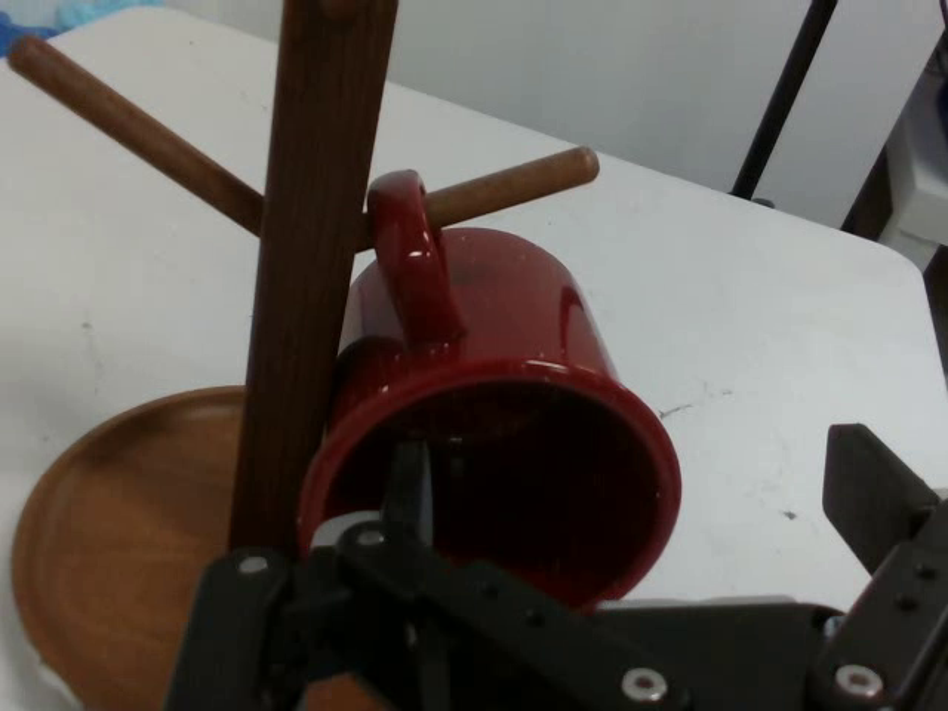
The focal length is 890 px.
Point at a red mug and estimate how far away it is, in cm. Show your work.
Pixel: (471, 354)
Edge pixels: (339, 357), (663, 430)
Apparent size = √((663 − 339)² + (430 − 357)²) = 332 px
Physical size ≈ 8.8 cm
Distance from the camera = focal length × physical size / apparent size = 890 × 8.8 / 332 = 23.6 cm
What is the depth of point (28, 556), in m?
0.273
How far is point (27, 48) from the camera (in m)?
0.201
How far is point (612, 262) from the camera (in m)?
0.540
